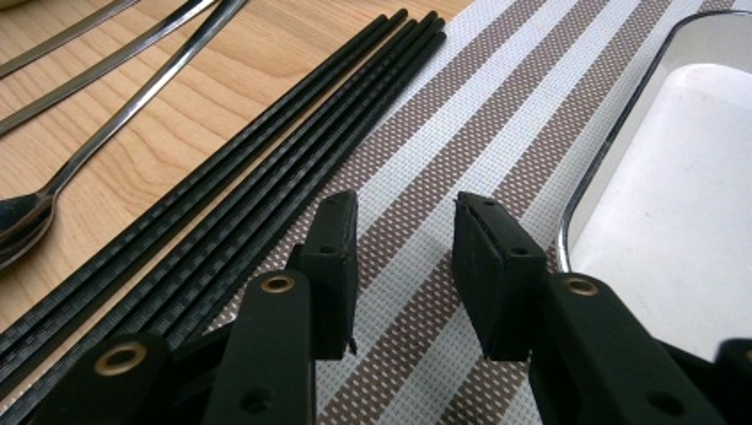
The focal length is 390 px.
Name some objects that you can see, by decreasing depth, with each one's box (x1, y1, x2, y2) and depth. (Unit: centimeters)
- striped woven placemat: [317, 0, 752, 423]; 14.6 cm
- black chopstick: [7, 34, 443, 420]; 13.2 cm
- white enamel tray: [557, 12, 752, 359]; 11.9 cm
- black chopstick: [103, 21, 415, 333]; 11.0 cm
- black chopstick: [165, 34, 445, 347]; 10.2 cm
- black chopstick: [144, 16, 443, 347]; 10.1 cm
- black chopstick: [0, 11, 406, 397]; 10.0 cm

